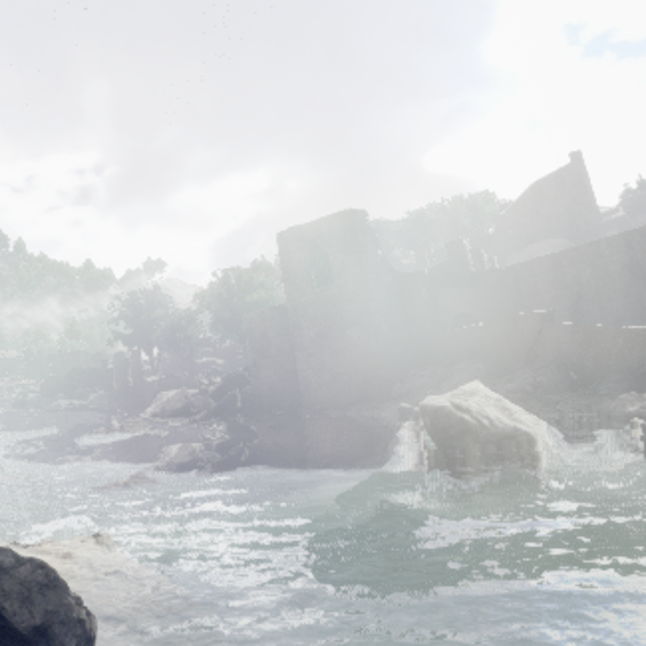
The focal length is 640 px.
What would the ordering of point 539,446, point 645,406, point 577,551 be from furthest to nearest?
point 645,406
point 539,446
point 577,551

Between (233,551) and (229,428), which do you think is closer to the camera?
(233,551)

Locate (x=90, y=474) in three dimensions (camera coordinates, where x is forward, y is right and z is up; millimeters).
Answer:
(33054, -12129, -7624)

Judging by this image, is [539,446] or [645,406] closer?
[539,446]

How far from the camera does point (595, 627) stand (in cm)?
1251

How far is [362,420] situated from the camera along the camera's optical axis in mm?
34925

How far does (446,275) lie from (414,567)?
32484 mm

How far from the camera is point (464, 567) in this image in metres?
16.4

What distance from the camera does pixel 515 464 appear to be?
21.0 meters

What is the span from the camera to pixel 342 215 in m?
39.0

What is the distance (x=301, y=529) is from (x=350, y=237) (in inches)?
853

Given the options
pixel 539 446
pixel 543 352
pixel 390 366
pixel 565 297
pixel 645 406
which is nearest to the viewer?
pixel 539 446

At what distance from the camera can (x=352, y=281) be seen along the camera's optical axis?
127 feet

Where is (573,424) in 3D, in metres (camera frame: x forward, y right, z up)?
(26.08, 9.15, -3.53)

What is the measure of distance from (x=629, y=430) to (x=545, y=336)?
908 centimetres

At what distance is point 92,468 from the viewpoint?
1357 inches

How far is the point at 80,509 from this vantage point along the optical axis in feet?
81.8

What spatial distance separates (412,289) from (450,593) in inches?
1088

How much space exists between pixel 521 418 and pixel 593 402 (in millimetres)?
5619

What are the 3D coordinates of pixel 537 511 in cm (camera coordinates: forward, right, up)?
(2035, 600, -523)

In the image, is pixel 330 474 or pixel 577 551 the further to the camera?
pixel 330 474

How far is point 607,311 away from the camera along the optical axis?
39.5 metres

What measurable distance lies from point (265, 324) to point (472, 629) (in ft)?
108
